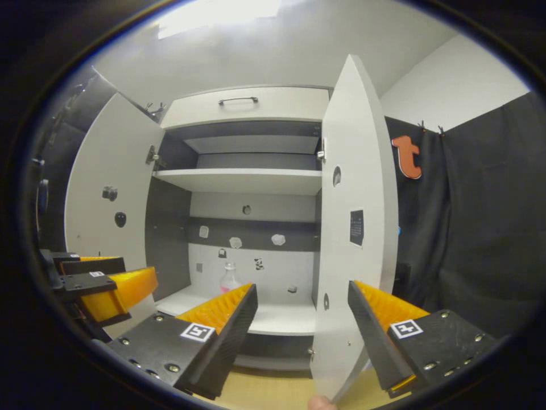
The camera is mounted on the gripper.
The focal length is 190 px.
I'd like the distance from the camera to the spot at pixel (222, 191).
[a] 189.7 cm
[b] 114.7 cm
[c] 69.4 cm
c
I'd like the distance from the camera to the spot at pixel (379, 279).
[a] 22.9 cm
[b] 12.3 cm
b
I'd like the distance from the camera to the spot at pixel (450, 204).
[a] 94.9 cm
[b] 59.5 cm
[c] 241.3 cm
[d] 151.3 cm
b
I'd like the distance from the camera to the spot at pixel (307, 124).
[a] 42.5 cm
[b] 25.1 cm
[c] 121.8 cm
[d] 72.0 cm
a
